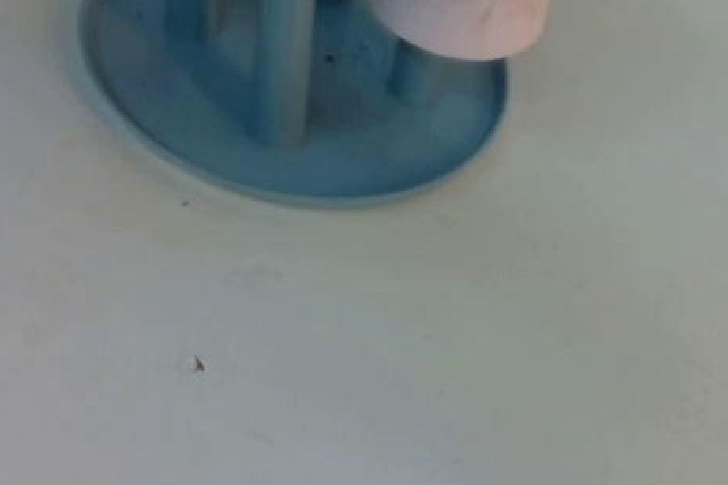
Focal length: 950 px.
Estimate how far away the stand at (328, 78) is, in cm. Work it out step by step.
True size: about 18.9 cm
Edge pixels: (89, 78), (507, 78)
Size in the image = 507 - 89 = 418 px
Distance from the camera = focal length * true size / size in the image = 950 * 18.9 / 418 = 43.0 cm
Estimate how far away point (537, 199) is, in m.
0.437
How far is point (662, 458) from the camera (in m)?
0.380
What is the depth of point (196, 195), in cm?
38.8
